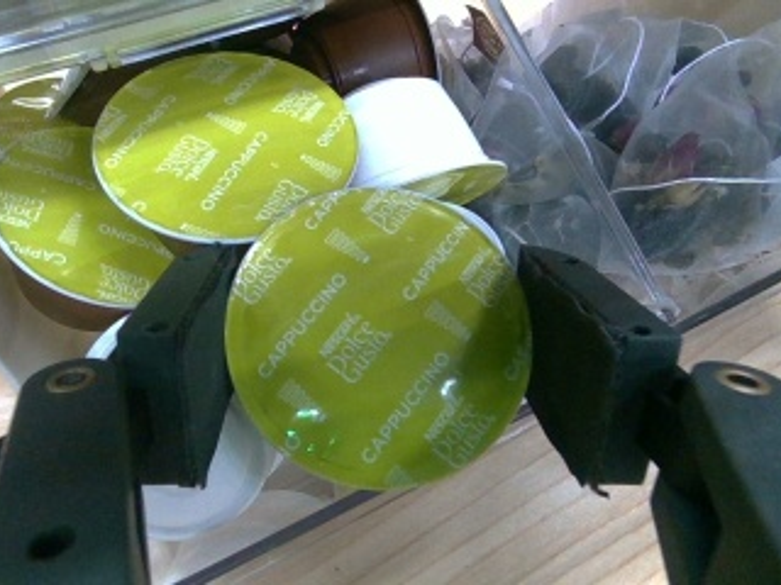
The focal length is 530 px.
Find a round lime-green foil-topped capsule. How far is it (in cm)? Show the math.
Location: (379, 335)
Edges: (227, 353), (528, 323)
Span in the image = sqrt((528 - 227)^2 + (353 - 323)^2) = 302 px
Real span: about 4.8 cm
Depth = focal length * real span / span in the image = 530 * 4.8 / 302 = 8.4 cm
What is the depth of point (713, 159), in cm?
13.0
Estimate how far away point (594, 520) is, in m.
0.16
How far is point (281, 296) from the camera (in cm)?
8.3
